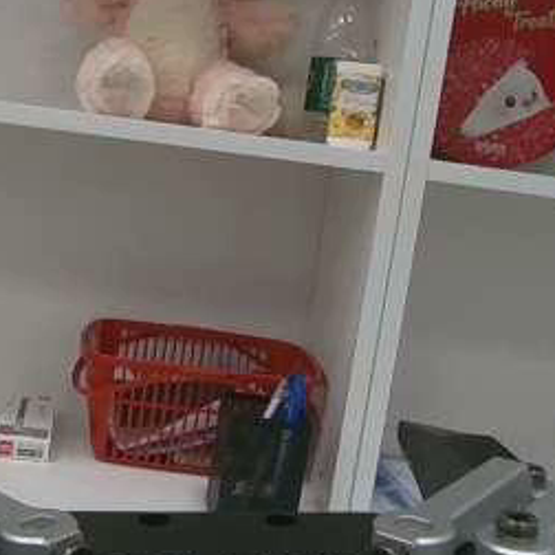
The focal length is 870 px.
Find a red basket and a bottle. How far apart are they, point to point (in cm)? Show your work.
Red basket: pixel (153, 382), depth ≈ 84.3 cm
Bottle: pixel (344, 34), depth ≈ 85.0 cm
Gap in the image plane ≈ 39.1 cm
Depth gap = 85.0 - 84.3 = 0.7 cm
Straight-line distance = sqrt(gap in the image plane^2 + depth gap^2) = sqrt(39.1^2 + 0.7^2) = 39.1 cm
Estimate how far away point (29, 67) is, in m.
0.99
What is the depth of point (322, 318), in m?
0.95
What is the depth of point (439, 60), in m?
0.76
